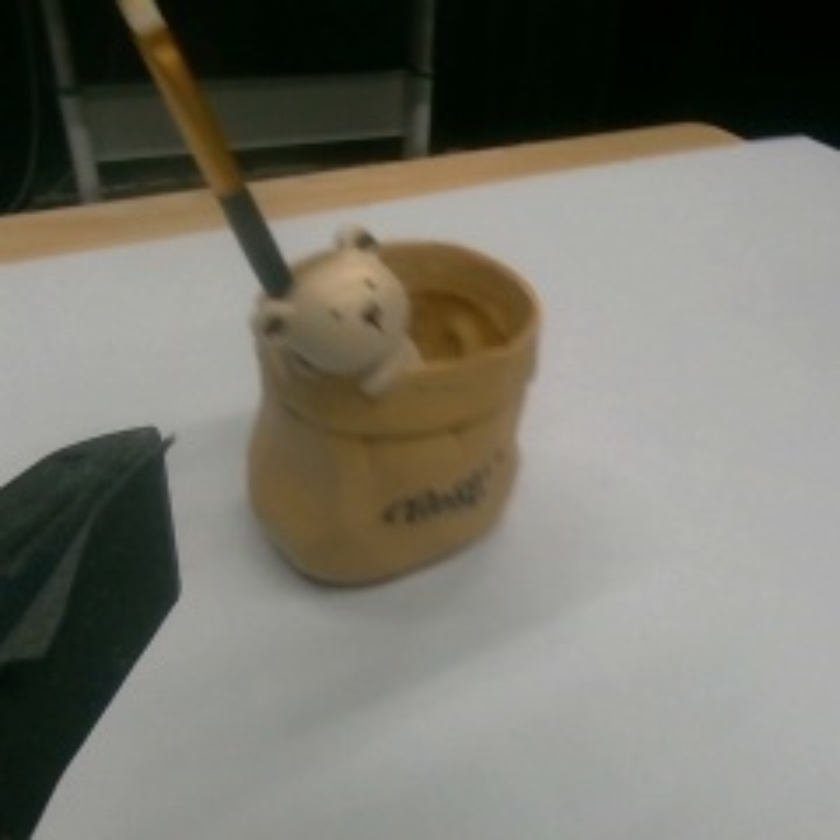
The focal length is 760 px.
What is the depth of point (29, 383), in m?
0.286
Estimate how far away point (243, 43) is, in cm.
158.0
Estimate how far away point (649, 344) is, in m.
0.350
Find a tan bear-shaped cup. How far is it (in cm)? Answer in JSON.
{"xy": [383, 460], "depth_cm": 19.5}
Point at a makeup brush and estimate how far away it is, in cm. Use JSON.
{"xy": [187, 99], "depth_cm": 15.3}
